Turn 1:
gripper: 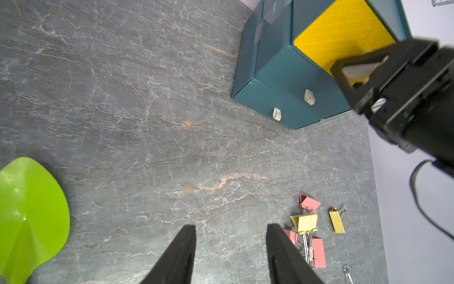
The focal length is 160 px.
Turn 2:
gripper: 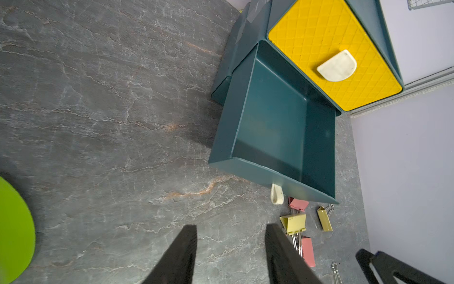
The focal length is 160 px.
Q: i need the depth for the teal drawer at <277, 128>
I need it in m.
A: I'd estimate 0.280 meters.
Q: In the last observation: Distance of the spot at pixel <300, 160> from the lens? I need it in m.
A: Depth: 0.296 meters.
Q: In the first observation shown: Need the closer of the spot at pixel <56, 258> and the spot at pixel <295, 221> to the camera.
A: That would be the spot at pixel <56, 258>.
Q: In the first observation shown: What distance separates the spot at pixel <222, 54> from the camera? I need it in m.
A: The depth is 0.350 meters.
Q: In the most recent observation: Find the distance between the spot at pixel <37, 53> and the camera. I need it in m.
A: Close to 0.197 meters.
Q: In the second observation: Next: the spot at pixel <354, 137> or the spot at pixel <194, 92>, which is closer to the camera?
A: The spot at pixel <194, 92> is closer to the camera.
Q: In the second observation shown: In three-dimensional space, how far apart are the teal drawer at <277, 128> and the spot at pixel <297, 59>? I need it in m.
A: About 0.107 meters.
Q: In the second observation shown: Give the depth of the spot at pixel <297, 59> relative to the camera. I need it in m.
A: 0.206 meters or so.
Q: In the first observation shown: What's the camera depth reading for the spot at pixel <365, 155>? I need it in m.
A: The spot at pixel <365, 155> sits about 0.586 meters away.
